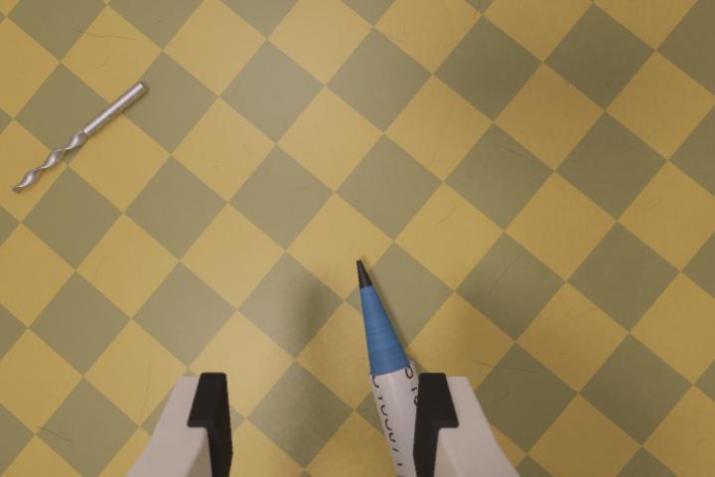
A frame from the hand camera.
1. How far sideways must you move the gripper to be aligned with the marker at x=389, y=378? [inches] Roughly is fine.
Approximately 1 in to the right.
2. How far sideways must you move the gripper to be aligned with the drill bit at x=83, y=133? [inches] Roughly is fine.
Approximately 4 in to the left.
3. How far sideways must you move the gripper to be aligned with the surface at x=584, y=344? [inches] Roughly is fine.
Approximately 4 in to the right.
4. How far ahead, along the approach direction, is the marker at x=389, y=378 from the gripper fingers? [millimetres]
67 mm.
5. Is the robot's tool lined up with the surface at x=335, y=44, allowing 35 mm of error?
no
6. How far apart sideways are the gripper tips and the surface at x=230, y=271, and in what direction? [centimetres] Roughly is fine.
I'd say 4 cm to the left.
